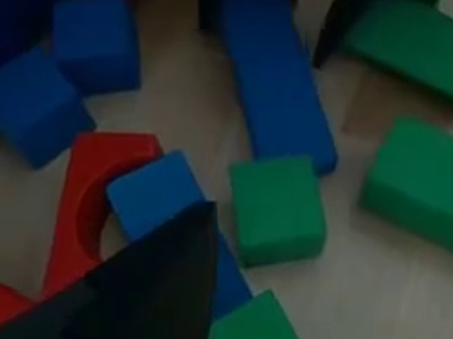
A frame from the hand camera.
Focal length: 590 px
Looking at the front of a transparency of this image, is the long green block at (x=433, y=175) on the right or left of the long blue block at (x=287, y=126)?
=> Right
If columns are counted from the image's left edge, is the small green block at (x=276, y=184)'s column number minus the long green block at (x=433, y=175)'s negative or positive?
=> Negative
Which is safer from a crop that removes the top part of the photo, the long blue block at (x=287, y=126) or the small green block at (x=276, y=184)?
=> The small green block
